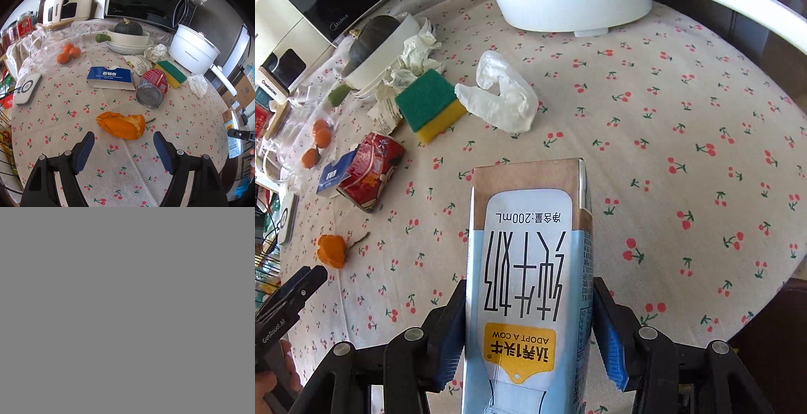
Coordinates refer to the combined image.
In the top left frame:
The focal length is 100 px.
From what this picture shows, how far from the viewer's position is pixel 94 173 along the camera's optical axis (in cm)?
11.0

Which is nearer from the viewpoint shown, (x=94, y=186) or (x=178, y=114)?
(x=94, y=186)

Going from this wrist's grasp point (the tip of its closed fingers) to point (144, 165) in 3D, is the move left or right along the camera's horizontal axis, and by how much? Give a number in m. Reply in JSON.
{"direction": "right", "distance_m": 0.031}

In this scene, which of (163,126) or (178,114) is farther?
(178,114)

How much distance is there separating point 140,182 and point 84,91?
0.188 metres

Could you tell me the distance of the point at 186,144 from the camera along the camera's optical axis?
0.520 feet

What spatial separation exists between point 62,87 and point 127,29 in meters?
0.257

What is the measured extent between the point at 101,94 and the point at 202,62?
40.3 cm

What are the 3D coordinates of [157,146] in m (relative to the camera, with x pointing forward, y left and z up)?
(0.098, -0.036, -0.044)

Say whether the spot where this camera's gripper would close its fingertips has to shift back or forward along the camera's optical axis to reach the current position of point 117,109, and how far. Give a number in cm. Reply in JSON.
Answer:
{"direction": "forward", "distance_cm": 4.4}

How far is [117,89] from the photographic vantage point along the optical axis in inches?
7.87

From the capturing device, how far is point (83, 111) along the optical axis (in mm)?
159

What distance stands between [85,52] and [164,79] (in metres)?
0.256

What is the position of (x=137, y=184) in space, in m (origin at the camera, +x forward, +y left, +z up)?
(0.110, -0.018, -0.112)

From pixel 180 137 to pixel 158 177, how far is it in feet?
0.297

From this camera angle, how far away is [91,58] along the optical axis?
0.248 metres

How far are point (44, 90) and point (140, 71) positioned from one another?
0.238m

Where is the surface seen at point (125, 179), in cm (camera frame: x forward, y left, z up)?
(11.2, -0.2, -10.3)

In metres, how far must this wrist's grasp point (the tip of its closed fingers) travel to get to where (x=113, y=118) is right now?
0.029

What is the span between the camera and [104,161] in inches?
4.82

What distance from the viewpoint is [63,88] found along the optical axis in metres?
0.178

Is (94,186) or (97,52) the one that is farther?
(97,52)

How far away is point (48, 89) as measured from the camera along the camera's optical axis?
166mm

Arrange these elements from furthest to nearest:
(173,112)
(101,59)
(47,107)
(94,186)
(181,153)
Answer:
(101,59)
(173,112)
(47,107)
(94,186)
(181,153)

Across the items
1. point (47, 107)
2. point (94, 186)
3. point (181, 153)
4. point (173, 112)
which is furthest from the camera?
point (173, 112)

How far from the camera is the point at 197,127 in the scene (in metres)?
0.182

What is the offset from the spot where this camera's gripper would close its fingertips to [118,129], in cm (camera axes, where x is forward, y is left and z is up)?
(0.7, 0.8, 0.3)
